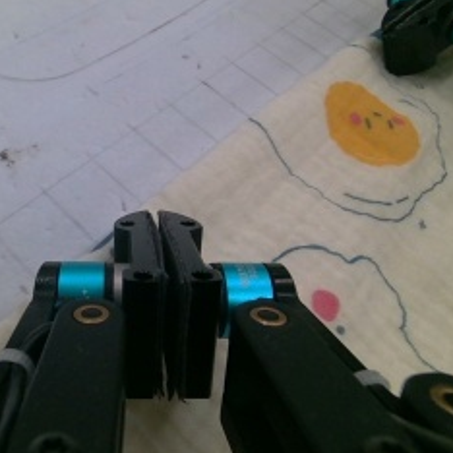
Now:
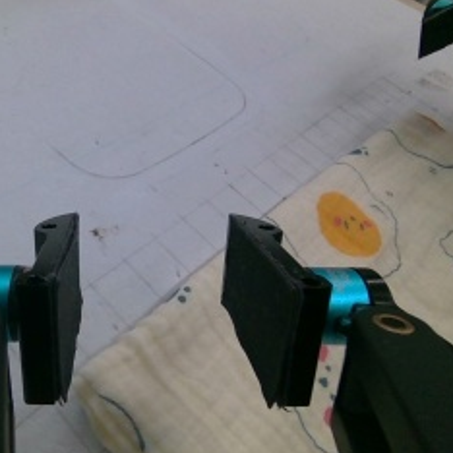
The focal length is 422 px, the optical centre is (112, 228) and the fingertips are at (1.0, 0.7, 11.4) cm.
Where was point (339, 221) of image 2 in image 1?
[358, 119]
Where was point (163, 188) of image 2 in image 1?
[108, 91]
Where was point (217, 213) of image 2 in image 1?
[185, 120]
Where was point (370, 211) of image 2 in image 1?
[400, 106]
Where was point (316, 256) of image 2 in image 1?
[322, 170]
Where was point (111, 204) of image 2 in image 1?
[30, 115]
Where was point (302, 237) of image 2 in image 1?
[301, 145]
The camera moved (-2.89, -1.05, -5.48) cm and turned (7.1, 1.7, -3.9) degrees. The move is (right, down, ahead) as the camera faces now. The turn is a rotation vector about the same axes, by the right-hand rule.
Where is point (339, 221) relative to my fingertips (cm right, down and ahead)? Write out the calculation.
In image 1: (358, 119)
Lens distortion: small
Without the rotation = (358, 119) rotated by (-7.1, -1.7, 3.9) degrees = (341, 190)
Shift in y = 190 − 221 = -31 px
Pixels from centre = 190 − 228 = -38 px
Depth = (focal length × move down − pixels from centre × move ahead) / shift = (422 × (-1.05) − (-38) × (-5.48)) / (-31) = (-443.1 − 208.24) / (-31) = -651.34 / (-31) = 21.0 cm
Right of the camera = (x − centre x) × depth / focal length = (339 − 112) × 21.0 / 422 = 11.3 cm
Down from the camera = (y − centre y) × depth / focal length = (221 − 228) × 21.0 / 422 = -0.3 cm
From the fingertips = (right, down, depth) − fingertips = (11.3, -0.3, 21.0) − (1.0, 0.7, 11.4) = (10.3, -1.0, 9.6) cm
Would the fingertips close on that exact spot? no
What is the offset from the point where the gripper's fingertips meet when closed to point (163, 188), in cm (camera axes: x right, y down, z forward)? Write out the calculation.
In image 1: (108, 91)
Lens distortion: small
Without the rotation = (108, 91) rotated by (-7.1, -1.7, 3.9) degrees = (103, 146)
Shift in x = 103 − 163 = -60 px
Pixels from centre = 103 − 112 = -9 px
Depth = (focal length × move right − pixels from centre × move ahead) / shift = (422 × (-2.89) − (-9) × (-5.48)) / (-60) = (-1219.58 − 49.32) / (-60) = -1268.9 / (-60) = 21.1 cm
Right of the camera = (x − centre x) × depth / focal length = (163 − 112) × 21.1 / 422 = 2.6 cm
Down from the camera = (y − centre y) × depth / focal length = (188 − 228) × 21.1 / 422 = -2.0 cm
From the fingertips = (right, down, depth) − fingertips = (2.6, -2.0, 21.1) − (1.0, 0.7, 11.4) = (1.6, -2.7, 9.7) cm
Would the fingertips close on that exact spot? no
